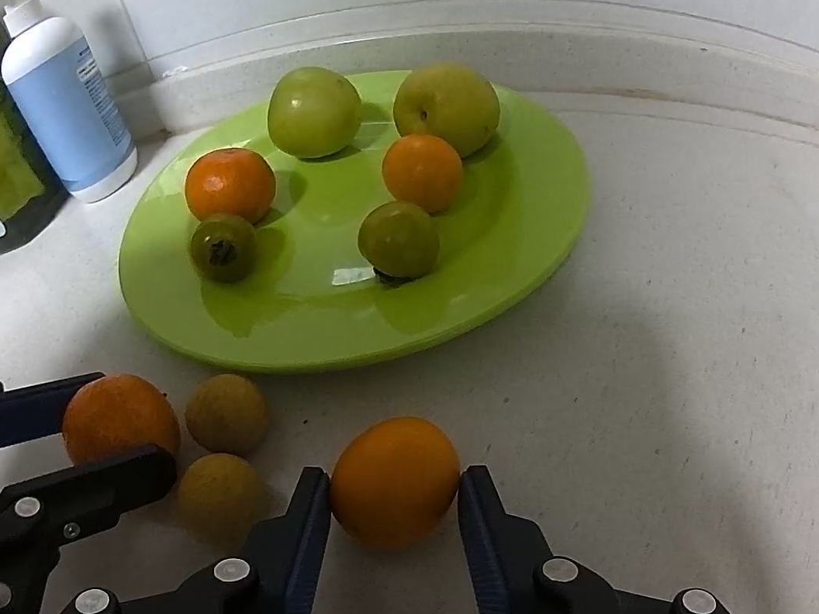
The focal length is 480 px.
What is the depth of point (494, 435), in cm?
14.3
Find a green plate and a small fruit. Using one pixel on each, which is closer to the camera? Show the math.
Green plate: at (311, 309), depth ≈ 17.0 cm
Small fruit: at (393, 481), depth ≈ 11.1 cm
Compare the depths: 11.1 < 17.0
Closer: small fruit
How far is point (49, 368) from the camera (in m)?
0.19
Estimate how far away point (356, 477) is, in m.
0.11
